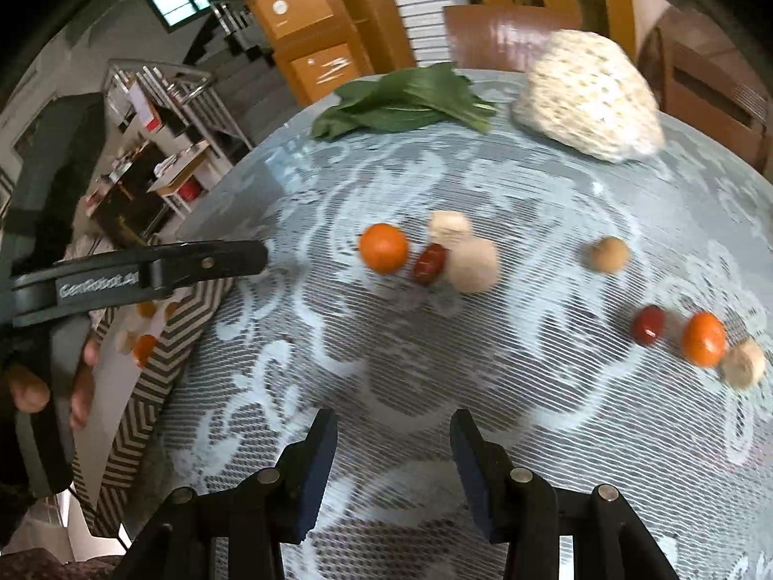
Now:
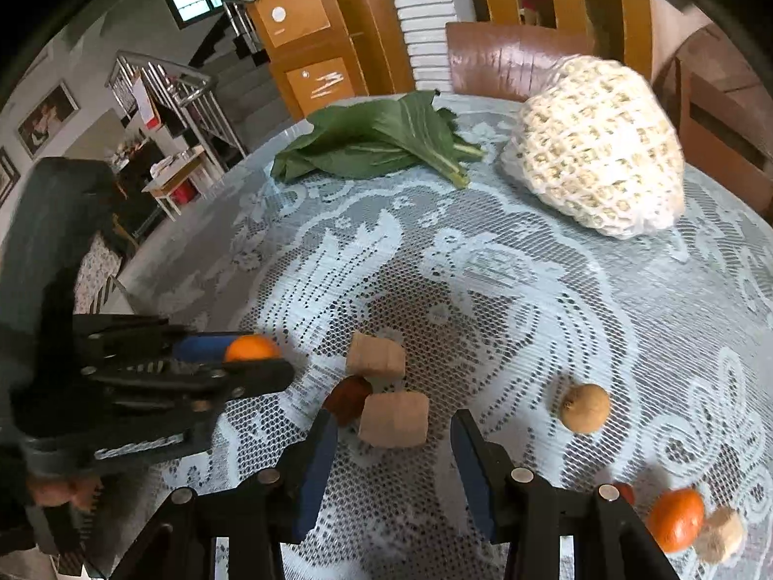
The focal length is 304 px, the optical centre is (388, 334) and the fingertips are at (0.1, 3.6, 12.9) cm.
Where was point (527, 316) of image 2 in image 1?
[552, 210]
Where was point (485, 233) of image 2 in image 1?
[510, 161]
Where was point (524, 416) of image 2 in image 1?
[564, 270]
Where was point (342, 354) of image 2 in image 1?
[414, 241]
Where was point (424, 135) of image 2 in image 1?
[449, 96]
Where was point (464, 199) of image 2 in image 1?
[488, 140]
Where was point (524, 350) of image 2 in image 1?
[554, 229]
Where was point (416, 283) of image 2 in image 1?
[463, 193]
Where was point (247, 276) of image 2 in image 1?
[310, 207]
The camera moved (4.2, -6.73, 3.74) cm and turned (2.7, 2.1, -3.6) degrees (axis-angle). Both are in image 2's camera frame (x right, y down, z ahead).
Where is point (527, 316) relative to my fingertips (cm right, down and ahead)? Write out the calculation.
In image 1: (552, 210)
Lens distortion: too large to triangulate
Depth by eye ~ 16.1 cm
Right of the camera ~ 8.0 cm
Down from the camera ~ -1.0 cm
From the fingertips = (right, down, depth) - fingertips = (8.0, -1.0, 16.1) - (0.1, 3.6, 12.9) = (7.9, -4.6, 3.2) cm
Would closing now pinch that exact spot? no
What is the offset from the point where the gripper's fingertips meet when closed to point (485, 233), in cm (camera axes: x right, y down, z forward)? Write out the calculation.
In image 1: (510, 161)
Lens distortion: too large to triangulate
Depth by eye ~ 20.0 cm
Right of the camera ~ 6.9 cm
Down from the camera ~ -7.2 cm
From the fingertips = (right, down, depth) - fingertips = (6.9, -7.2, 20.0) - (0.1, 3.6, 12.9) = (6.8, -10.8, 7.1) cm
Would closing now pinch that exact spot? no
